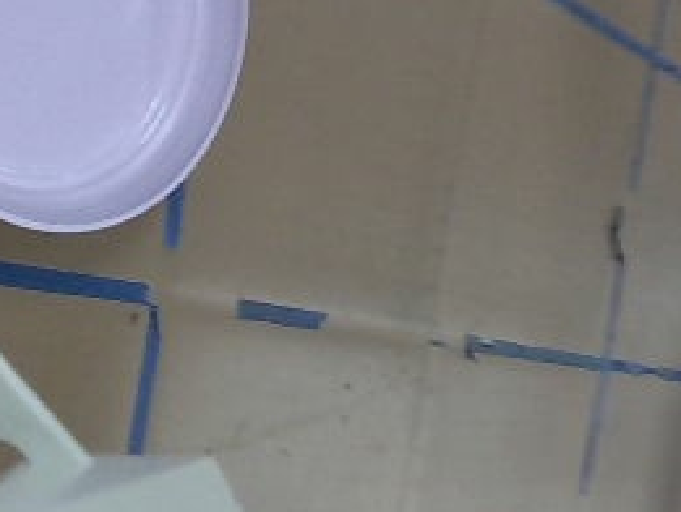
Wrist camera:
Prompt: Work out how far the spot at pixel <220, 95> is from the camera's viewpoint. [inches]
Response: 21.5

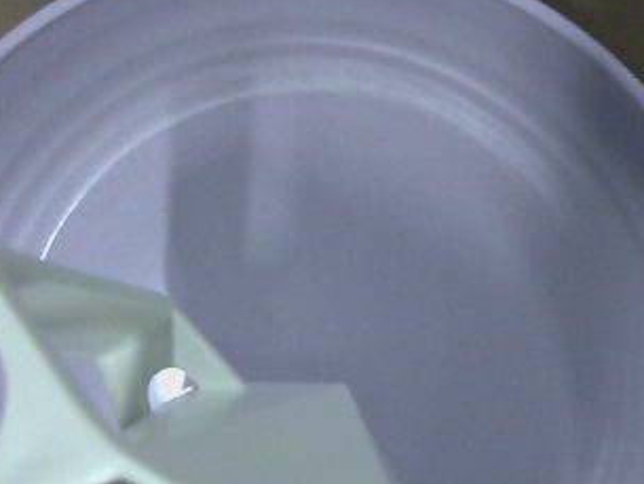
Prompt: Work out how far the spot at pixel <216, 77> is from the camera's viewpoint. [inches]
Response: 8.8

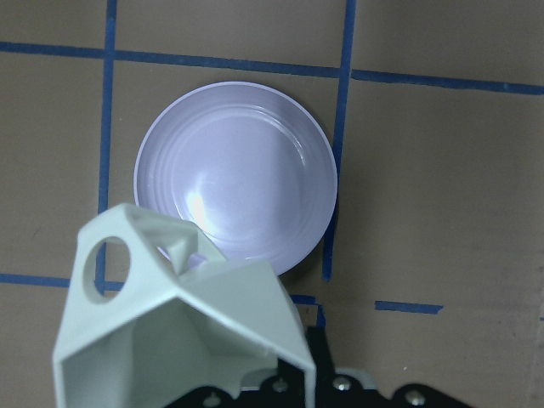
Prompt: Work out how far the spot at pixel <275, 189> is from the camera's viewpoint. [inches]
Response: 16.0

